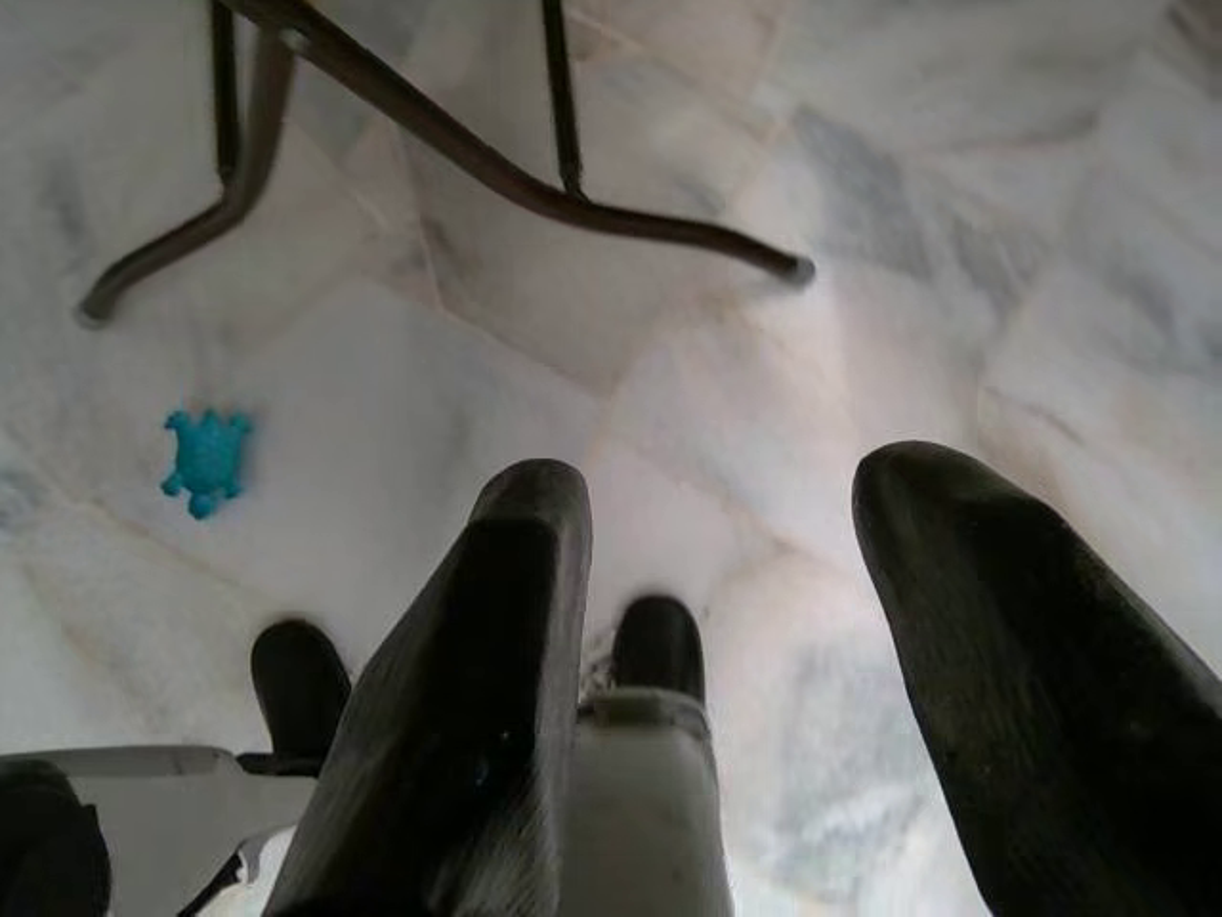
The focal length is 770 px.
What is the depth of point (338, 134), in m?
0.709
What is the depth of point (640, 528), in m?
0.659
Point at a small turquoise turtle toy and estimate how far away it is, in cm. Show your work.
Location: (210, 444)
Endpoints: (202, 519), (209, 410)
Apparent size = sqrt((209 - 202)^2 + (519 - 410)^2) = 109 px
Actual size ≈ 9.3 cm
Distance from the camera = focal length * actual size / apparent size = 770 * 9.3 / 109 = 65.7 cm
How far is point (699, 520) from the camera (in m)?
0.661
